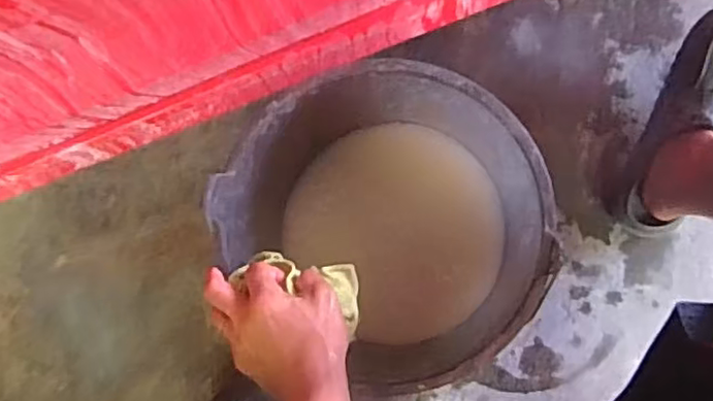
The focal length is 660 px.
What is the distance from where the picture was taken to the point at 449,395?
85.5cm

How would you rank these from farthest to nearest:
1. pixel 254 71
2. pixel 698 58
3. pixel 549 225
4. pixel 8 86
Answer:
pixel 698 58 → pixel 254 71 → pixel 549 225 → pixel 8 86

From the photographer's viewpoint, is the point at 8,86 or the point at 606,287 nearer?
the point at 8,86

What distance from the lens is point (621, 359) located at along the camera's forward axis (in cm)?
83.0

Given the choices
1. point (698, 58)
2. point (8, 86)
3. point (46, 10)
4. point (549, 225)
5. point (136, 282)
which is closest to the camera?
point (46, 10)

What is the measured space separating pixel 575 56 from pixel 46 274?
76.9cm

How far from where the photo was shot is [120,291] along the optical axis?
90.6cm

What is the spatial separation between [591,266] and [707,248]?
14.8 cm

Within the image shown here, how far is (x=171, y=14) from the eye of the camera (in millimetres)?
500

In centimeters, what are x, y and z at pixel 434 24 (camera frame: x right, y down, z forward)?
(8.2, -18.2, 68.8)

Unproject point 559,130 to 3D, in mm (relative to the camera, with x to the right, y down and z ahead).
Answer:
(269, -92, 865)

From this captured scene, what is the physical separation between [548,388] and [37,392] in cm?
67.7

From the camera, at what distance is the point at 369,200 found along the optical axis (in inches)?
34.19

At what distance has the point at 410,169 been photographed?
84.1cm

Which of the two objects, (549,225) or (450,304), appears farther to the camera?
(450,304)

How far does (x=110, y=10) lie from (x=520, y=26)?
581 mm

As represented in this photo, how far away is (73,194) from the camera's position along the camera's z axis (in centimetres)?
90.4

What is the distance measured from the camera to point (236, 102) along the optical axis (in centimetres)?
70.5

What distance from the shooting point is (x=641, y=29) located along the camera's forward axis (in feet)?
2.86

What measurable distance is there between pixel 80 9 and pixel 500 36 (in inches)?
22.81

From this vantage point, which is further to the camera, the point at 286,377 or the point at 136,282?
the point at 136,282

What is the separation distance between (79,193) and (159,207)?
4.07 inches

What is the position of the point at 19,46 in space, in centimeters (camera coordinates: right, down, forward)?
(-23.3, -10.6, 47.6)
